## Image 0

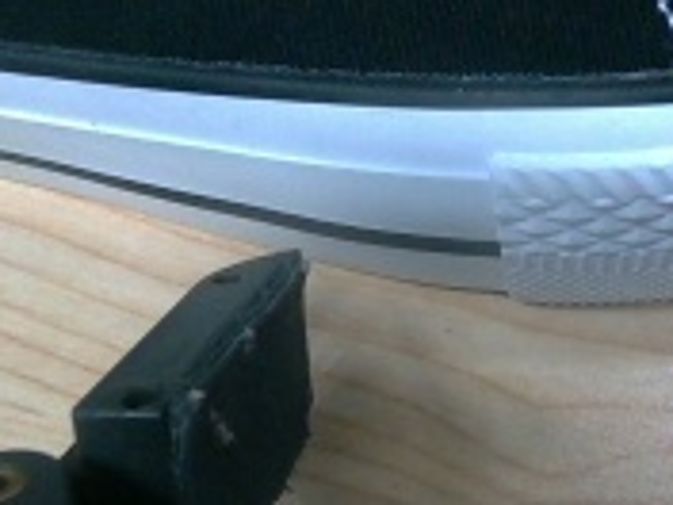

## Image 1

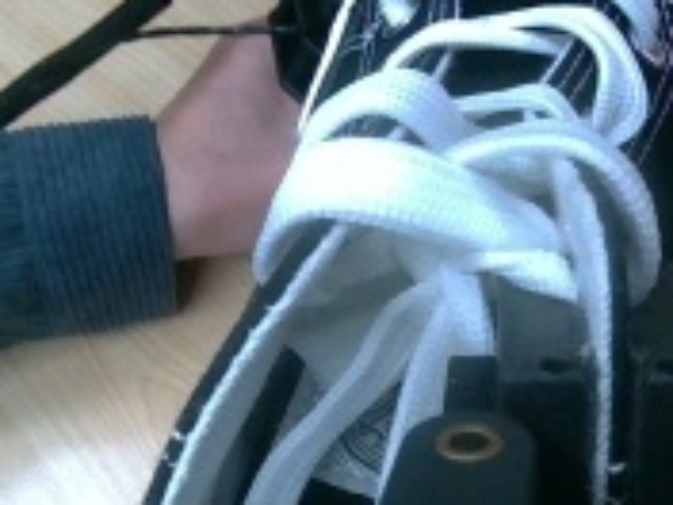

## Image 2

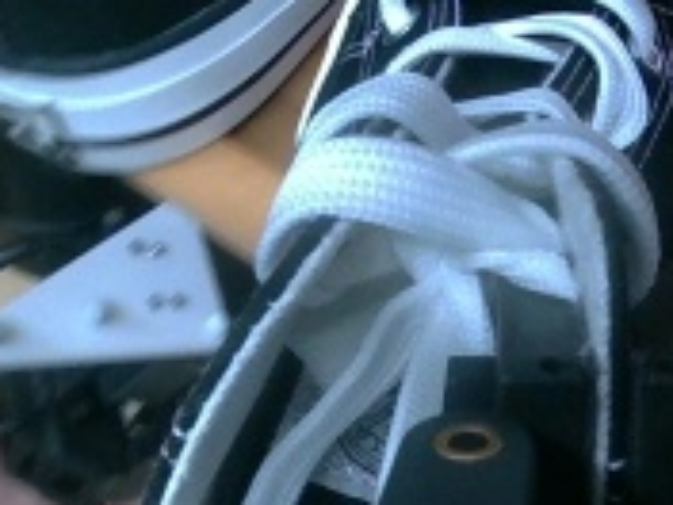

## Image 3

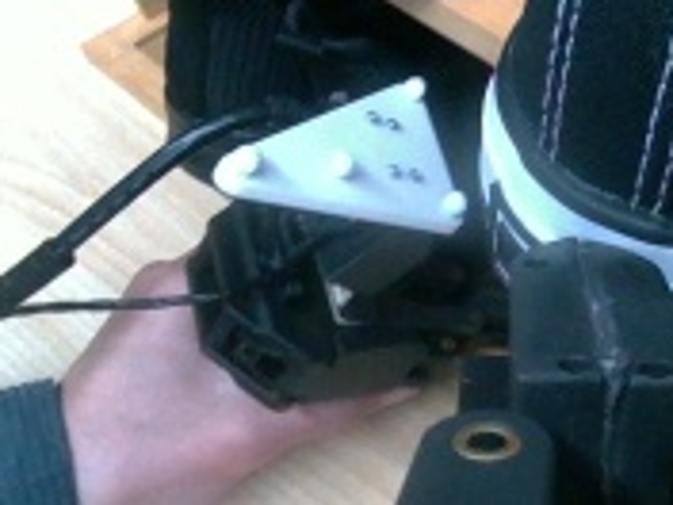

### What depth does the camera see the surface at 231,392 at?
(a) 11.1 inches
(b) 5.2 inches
(a) 11.1 inches

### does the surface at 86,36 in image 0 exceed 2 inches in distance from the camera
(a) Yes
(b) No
(a) Yes

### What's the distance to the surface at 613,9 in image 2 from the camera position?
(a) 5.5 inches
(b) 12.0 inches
(a) 5.5 inches

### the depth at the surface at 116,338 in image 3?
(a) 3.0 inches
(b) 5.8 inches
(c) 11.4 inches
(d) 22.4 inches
(c) 11.4 inches

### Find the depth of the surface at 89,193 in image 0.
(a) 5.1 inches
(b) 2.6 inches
(a) 5.1 inches

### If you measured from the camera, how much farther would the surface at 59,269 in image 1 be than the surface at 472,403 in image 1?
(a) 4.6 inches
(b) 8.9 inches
(b) 8.9 inches

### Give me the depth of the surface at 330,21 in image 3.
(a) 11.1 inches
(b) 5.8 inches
(a) 11.1 inches

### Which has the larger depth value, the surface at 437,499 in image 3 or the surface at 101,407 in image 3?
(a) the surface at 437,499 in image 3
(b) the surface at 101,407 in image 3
(b) the surface at 101,407 in image 3

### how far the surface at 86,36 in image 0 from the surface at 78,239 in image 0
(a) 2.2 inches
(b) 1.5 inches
(b) 1.5 inches

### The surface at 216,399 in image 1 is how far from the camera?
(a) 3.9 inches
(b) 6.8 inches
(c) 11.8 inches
(a) 3.9 inches

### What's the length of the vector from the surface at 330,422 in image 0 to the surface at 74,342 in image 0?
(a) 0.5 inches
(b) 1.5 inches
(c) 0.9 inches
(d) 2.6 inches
(b) 1.5 inches

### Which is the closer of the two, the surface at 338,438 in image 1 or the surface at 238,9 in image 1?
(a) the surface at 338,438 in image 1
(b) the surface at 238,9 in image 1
(a) the surface at 338,438 in image 1

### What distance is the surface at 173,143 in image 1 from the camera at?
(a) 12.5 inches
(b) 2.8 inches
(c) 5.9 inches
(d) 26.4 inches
(a) 12.5 inches

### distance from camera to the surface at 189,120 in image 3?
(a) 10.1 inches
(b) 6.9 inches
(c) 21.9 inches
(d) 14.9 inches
(d) 14.9 inches

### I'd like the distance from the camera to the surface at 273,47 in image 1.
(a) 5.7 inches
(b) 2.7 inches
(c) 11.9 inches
(c) 11.9 inches

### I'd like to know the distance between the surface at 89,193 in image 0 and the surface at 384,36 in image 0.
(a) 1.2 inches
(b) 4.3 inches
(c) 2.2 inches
(c) 2.2 inches

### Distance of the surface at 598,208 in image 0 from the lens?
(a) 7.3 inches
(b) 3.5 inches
(b) 3.5 inches

